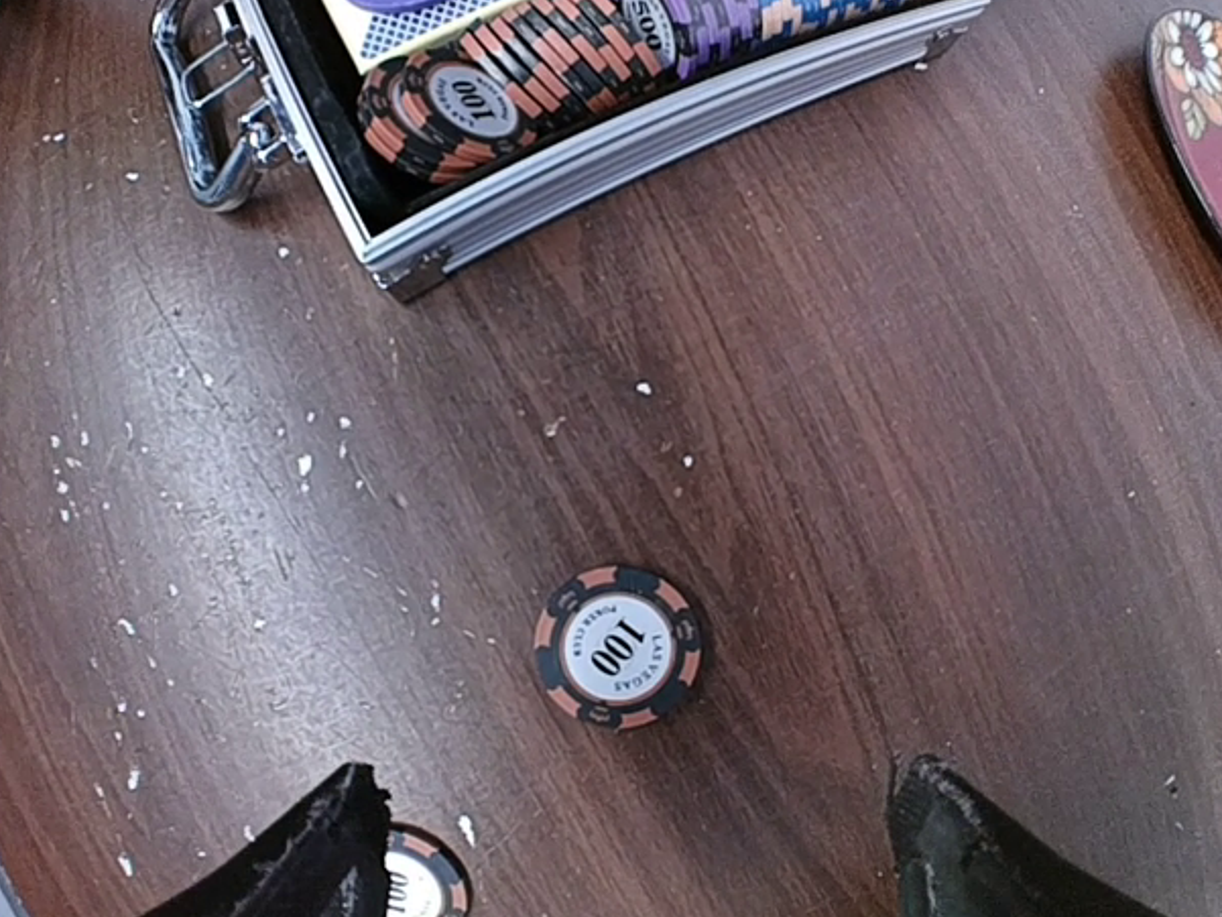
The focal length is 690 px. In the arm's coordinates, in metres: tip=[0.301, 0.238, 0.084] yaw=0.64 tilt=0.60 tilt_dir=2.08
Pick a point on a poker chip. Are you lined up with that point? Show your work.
Poker chip: at (617, 635)
Going straight down, the gripper lands at: (614, 714)
Error right in the image ≈ 0.001 m
Error up in the image ≈ 0.019 m
Image right, in the arm's axes = (cos(yaw), sin(yaw)) = (cos(0.64), sin(0.64)) = (0.802, 0.597)
Image up, in the arm's axes = (-sin(yaw), cos(yaw)) = (-0.597, 0.802)
Move = error right × image right + error up × image up = 0.001 × (0.802, 0.597) + 0.019 × (-0.597, 0.802) = (-0.011, 0.016) m
New position = tip + move = (0.301, 0.238) + (-0.011, 0.016) = (0.290, 0.254) m
Distance to move = √((-0.011)² + 0.016²) = 0.019 m
Lined up (within 0.02 m)? 0.019 < 0.02, so yes
